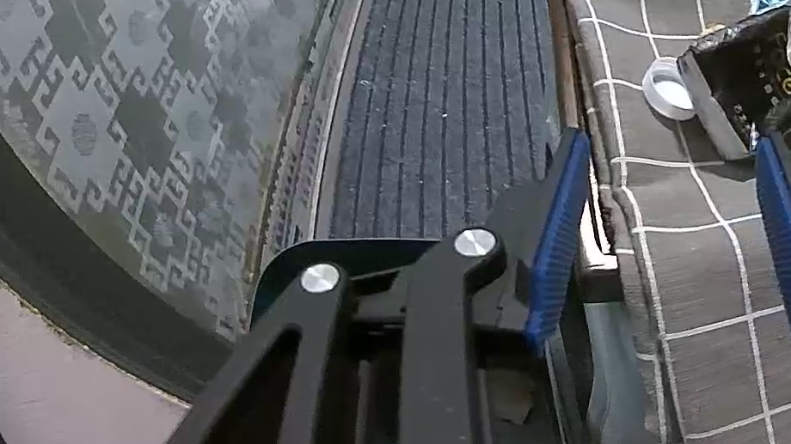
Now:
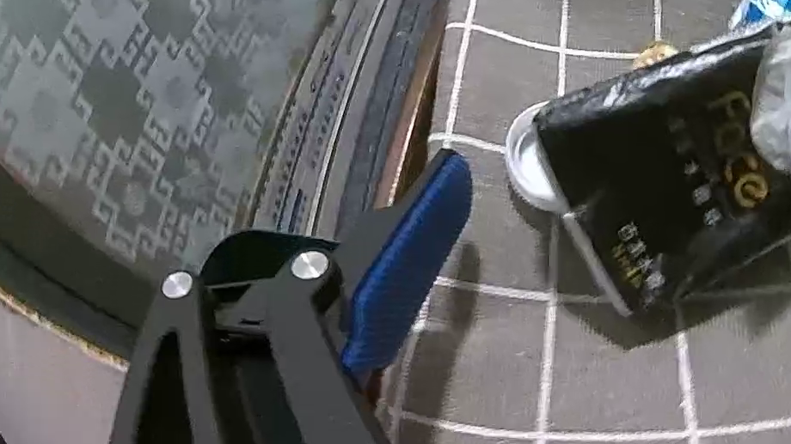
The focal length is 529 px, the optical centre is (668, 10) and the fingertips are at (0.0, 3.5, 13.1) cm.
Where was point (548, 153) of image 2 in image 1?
[699, 65]
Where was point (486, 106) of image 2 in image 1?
[622, 65]
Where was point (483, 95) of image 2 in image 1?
[618, 59]
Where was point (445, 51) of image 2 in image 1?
[587, 34]
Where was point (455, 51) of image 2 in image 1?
[594, 33]
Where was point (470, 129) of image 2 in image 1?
[620, 76]
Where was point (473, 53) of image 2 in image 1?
[605, 35]
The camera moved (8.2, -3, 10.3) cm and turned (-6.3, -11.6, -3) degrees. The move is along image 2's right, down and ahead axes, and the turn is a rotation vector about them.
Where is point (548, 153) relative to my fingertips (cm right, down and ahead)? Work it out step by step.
Match in image 1: (699, 65)
Lens distortion: small
With the camera's turn undone = (699, 65) rotated by (6.3, 11.6, 3) degrees = (807, 12)
Parallax in x = 807 - 548 = 259 px
Pixels from centre = 807 - 668 = 139 px
Depth = (focal length × move right - pixels from centre × move ahead) / parallax = (529 × 8.2 - 139 × 10.3) / 259 = (4337.8 - 1431.7) / 259 = 2906.1 / 259 = 11.2 cm
Right of the camera ≈ -2.7 cm
Down from the camera ≈ 3.2 cm
From the fingertips = (right, down, depth) - fingertips = (-2.7, 3.2, 11.2) - (0.0, 3.5, 13.1) = (-2.7, -0.3, -1.9) cm
If I closed now, would that point be between the fingertips? maybe
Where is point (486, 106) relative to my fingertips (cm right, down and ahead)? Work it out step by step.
Match in image 1: (622, 65)
Lens distortion: small
With the camera's turn undone = (622, 65) rotated by (6.3, 11.6, 3) degrees = (728, 7)
Parallax in x = 728 - 486 = 242 px
Pixels from centre = 728 - 668 = 60 px
Depth = (focal length × move right - pixels from centre × move ahead) / parallax = (529 × 8.2 - 60 × 10.3) / 242 = (4337.8 - 618) / 242 = 3719.8 / 242 = 15.4 cm
Right of the camera ≈ -5.6 cm
Down from the camera ≈ 3.0 cm
From the fingertips = (right, down, depth) - fingertips = (-5.6, 3.0, 15.4) - (0.0, 3.5, 13.1) = (-5.6, -0.5, 2.3) cm
If I closed now, would that point be between the fingertips? no
